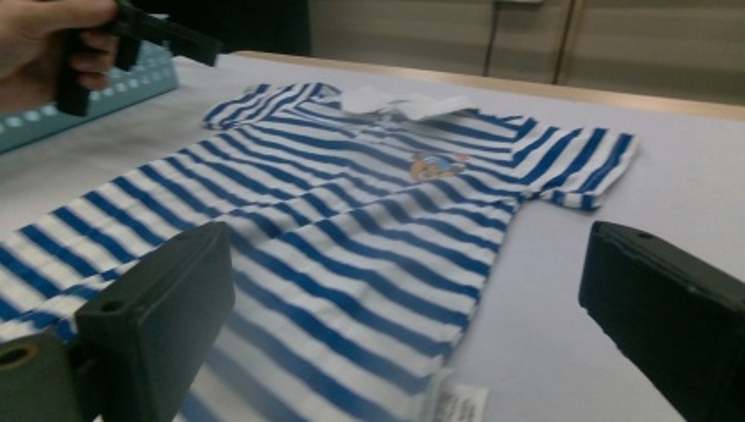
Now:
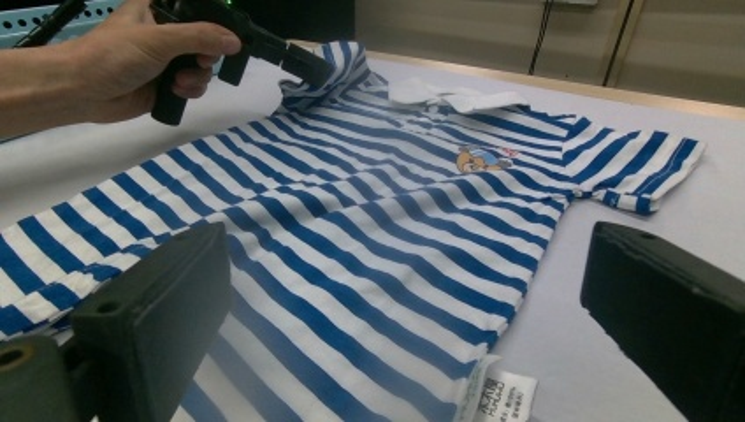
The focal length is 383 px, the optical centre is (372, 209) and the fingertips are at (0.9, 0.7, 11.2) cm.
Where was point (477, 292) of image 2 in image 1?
[431, 303]
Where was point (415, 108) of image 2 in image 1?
[368, 117]
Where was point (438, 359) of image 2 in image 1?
[396, 376]
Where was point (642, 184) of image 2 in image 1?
[586, 181]
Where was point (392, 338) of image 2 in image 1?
[351, 358]
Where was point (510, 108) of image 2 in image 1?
[460, 112]
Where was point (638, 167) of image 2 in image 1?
[581, 165]
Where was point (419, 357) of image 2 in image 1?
[377, 375]
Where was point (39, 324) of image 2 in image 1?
out of view
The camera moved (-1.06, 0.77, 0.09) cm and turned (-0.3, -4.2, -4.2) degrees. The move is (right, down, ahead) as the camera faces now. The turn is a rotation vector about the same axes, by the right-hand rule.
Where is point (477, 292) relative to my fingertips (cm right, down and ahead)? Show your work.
Same point in image 1: (431, 303)
Lens distortion: small
Without the rotation = (431, 303) rotated by (0.3, 4.2, 4.2) degrees = (453, 307)
Disparity in x = 453 − 477 = -24 px
Pixels from centre = 453 − 372 = 81 px
Depth = (focal length × move right − pixels from centre × move ahead) ÷ disparity = (383 × (-1.06) − 81 × 0.09) ÷ (-24) = (-405.98 − 7.29) ÷ (-24) = -413.27 ÷ (-24) = 17.2 cm
Right of the camera = (x − centre x) × depth ÷ focal length = (477 − 372) × 17.2 ÷ 383 = 4.7 cm
Down from the camera = (y − centre y) × depth ÷ focal length = (292 − 209) × 17.2 ÷ 383 = 3.7 cm
Offset = (right, down, depth) − fingertips = (4.7, 3.7, 17.2) − (0.9, 0.7, 11.2) = (3.8, 3.0, 6.0) cm
Would closing now pinch that exact spot? no
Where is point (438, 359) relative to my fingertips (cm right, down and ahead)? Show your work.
Same point in image 1: (396, 376)
Lens distortion: small
Without the rotation = (396, 376) rotated by (0.3, 4.2, 4.2) degrees = (412, 377)
Disparity in x = 412 − 438 = -26 px
Pixels from centre = 412 − 372 = 40 px
Depth = (focal length × move right − pixels from centre × move ahead) ÷ disparity = (383 × (-1.06) − 40 × 0.09) ÷ (-26) = (-405.98 − 3.6) ÷ (-26) = -409.58 ÷ (-26) = 15.8 cm
Right of the camera = (x − centre x) × depth ÷ focal length = (438 − 372) × 15.8 ÷ 383 = 2.7 cm
Down from the camera = (y − centre y) × depth ÷ focal length = (359 − 209) × 15.8 ÷ 383 = 6.2 cm
Offset = (right, down, depth) − fingertips = (2.7, 6.2, 15.8) − (0.9, 0.7, 11.2) = (1.8, 5.5, 4.6) cm
Would closing now pinch that exact spot? no
